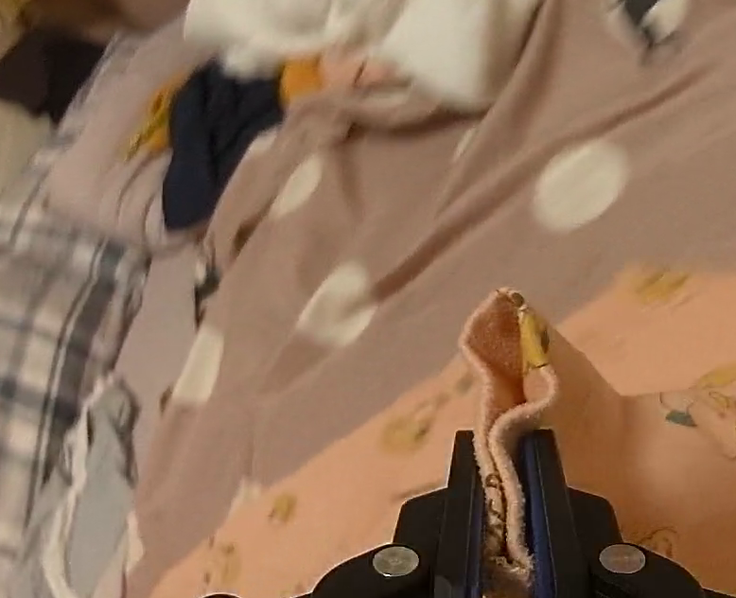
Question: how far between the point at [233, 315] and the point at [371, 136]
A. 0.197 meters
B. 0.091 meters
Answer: A. 0.197 meters

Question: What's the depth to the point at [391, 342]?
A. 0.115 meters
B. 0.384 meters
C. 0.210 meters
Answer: B. 0.384 meters

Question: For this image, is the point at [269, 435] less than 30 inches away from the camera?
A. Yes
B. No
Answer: A. Yes

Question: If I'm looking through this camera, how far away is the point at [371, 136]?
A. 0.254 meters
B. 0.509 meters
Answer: B. 0.509 meters

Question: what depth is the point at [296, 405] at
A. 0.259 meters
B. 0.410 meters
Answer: B. 0.410 meters

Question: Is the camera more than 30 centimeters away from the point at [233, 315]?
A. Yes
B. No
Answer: A. Yes

